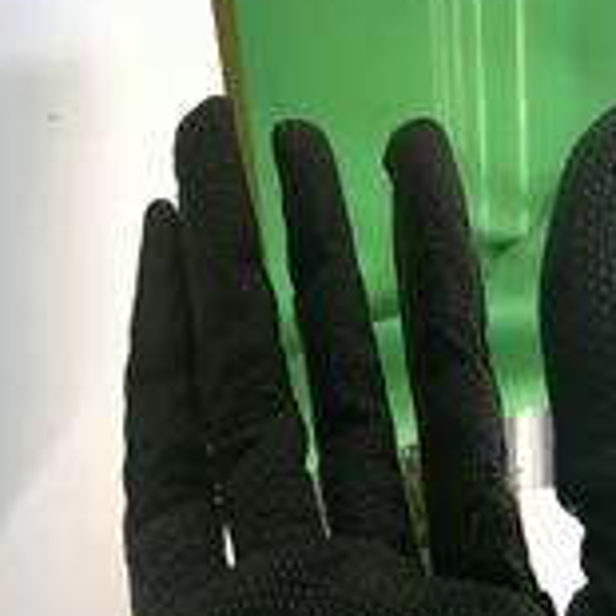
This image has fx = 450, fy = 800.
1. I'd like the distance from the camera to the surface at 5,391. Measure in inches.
7.3
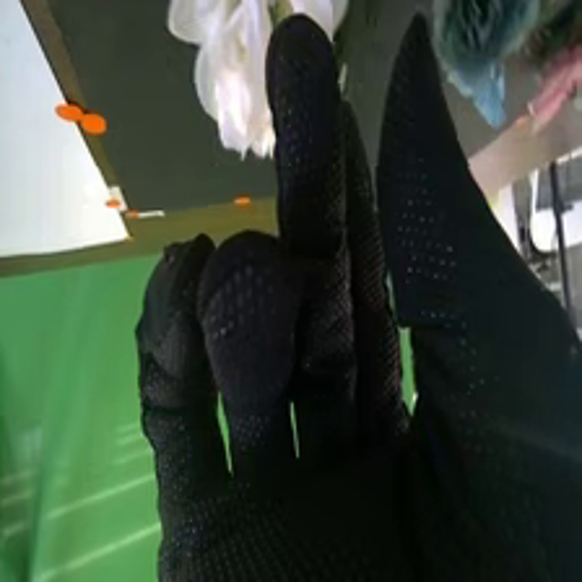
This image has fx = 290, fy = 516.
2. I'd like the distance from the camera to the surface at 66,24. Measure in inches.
5.2
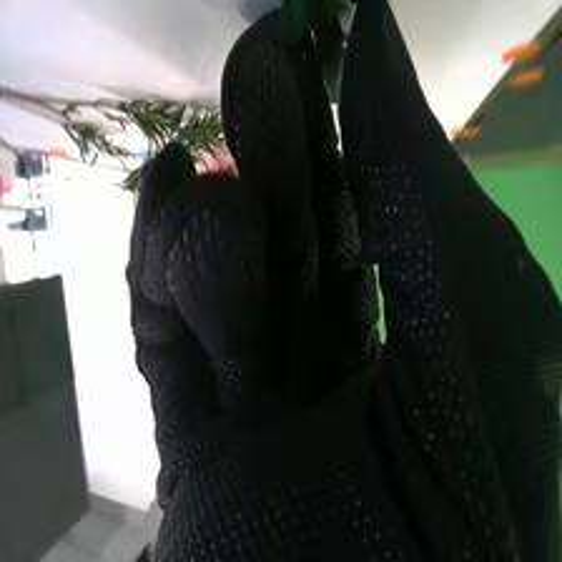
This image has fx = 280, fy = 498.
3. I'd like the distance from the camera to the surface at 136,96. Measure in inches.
5.8
